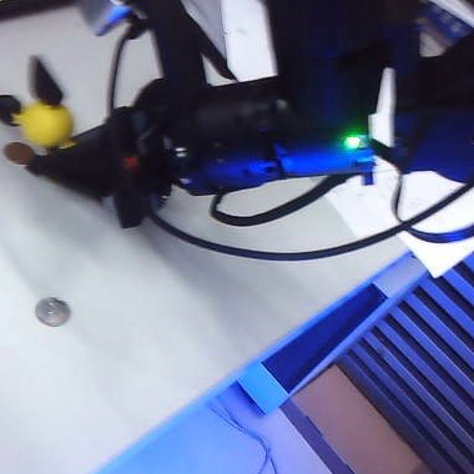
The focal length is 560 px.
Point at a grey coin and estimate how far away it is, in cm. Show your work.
Pixel: (51, 309)
Edges: (34, 312), (71, 312)
Size in pixels = 71 − 34 = 37 px
Physical size ≈ 2.0 cm
Depth = focal length × physical size ÷ size in pixels = 560 × 2.0 ÷ 37 = 30.3 cm
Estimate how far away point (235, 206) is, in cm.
41.8
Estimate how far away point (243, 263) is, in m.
0.39
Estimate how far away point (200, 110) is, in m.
0.30
